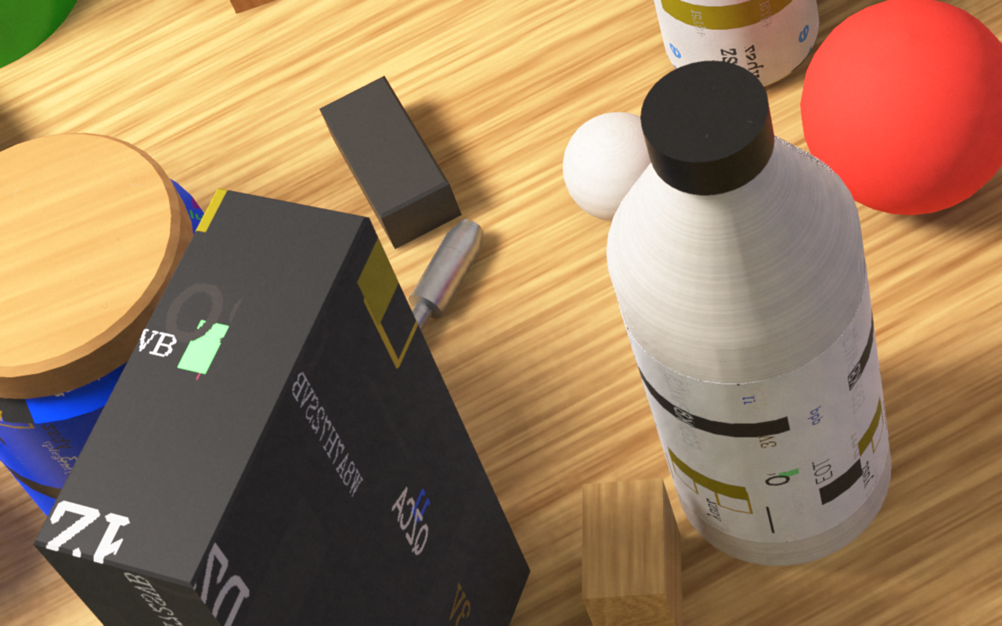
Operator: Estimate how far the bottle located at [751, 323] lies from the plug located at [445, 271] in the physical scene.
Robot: Around 189 millimetres
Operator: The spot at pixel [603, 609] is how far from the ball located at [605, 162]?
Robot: Around 153 millimetres
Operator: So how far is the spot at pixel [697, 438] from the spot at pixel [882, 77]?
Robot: Around 134 millimetres
